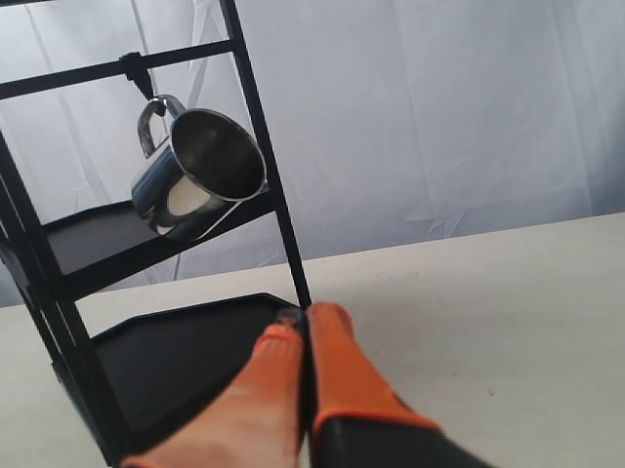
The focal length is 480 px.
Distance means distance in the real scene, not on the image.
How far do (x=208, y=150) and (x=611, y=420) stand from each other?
14.10 inches

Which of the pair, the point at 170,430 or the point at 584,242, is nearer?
the point at 170,430

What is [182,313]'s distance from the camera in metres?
0.635

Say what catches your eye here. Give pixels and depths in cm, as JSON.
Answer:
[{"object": "steel mug", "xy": [197, 175], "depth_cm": 35.1}, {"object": "black rack", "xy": [147, 362], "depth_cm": 55.6}]

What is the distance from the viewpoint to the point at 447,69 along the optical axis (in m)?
0.647

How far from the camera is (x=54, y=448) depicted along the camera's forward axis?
459 mm

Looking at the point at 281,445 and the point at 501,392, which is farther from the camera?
the point at 501,392

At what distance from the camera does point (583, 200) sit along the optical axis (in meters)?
0.687

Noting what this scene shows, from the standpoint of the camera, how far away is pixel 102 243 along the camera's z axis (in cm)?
42.4

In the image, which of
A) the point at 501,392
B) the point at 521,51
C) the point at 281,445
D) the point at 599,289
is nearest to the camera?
the point at 281,445

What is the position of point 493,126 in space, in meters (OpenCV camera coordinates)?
(0.251, -0.121, 0.666)

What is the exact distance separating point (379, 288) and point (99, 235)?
1.074 feet

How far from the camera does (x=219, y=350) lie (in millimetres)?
544

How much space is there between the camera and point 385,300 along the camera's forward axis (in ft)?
1.869

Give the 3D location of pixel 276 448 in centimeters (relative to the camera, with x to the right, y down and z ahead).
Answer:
(-0.4, 3.0, 6.1)

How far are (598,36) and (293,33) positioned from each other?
0.388 m

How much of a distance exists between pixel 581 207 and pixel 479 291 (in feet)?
0.859

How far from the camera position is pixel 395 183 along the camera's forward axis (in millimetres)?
716
